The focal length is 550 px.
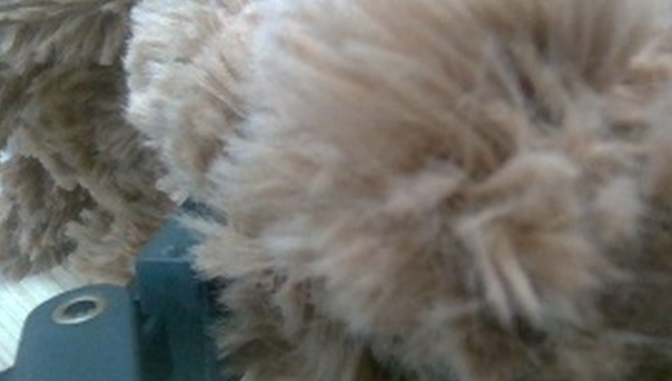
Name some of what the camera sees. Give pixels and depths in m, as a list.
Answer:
- bear [497, 149]: 0.059 m

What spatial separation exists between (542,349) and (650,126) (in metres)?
0.03

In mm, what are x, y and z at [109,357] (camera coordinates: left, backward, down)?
(27, -69, 20)

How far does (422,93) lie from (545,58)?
15 millimetres

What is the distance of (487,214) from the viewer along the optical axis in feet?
0.19

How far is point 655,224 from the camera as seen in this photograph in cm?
5.5

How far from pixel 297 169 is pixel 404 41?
20 millimetres

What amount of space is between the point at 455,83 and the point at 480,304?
0.082 ft

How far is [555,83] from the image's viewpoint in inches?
2.36

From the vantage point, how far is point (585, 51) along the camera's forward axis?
61mm

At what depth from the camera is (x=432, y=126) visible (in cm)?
6.1

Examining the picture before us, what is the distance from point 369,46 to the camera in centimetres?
6.4

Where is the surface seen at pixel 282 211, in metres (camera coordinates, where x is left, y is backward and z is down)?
(0.006, -0.066, 0.002)

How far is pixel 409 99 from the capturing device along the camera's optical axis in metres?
0.06

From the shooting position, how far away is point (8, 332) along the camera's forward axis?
20.5 cm
